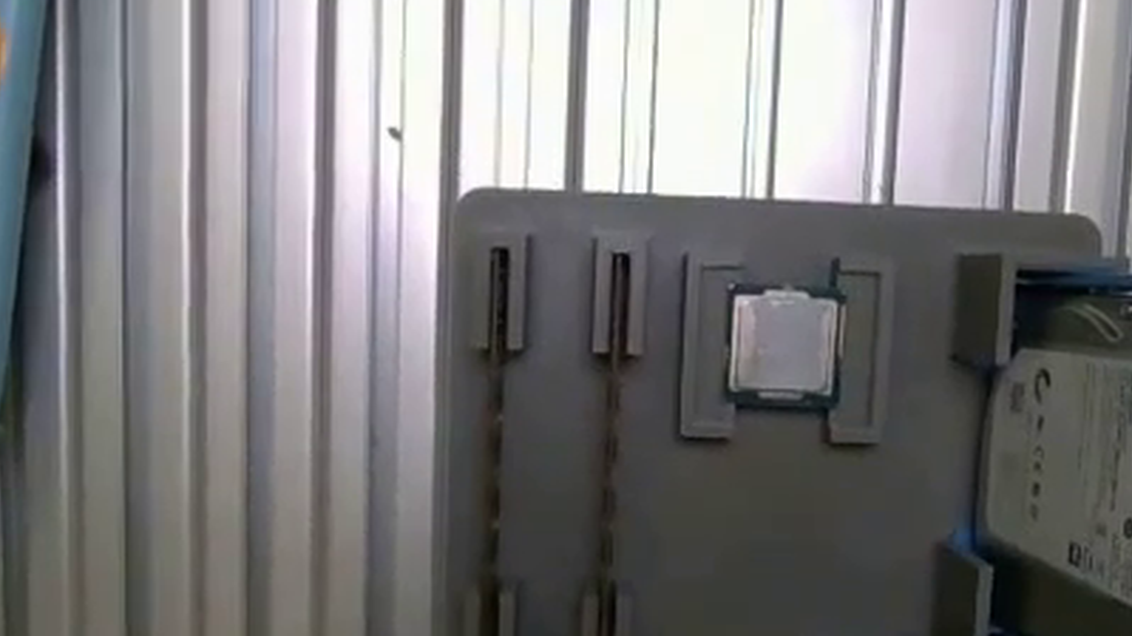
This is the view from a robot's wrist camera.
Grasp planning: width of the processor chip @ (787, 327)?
I'd estimate 3.3 cm.
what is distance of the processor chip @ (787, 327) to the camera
34.5 cm.
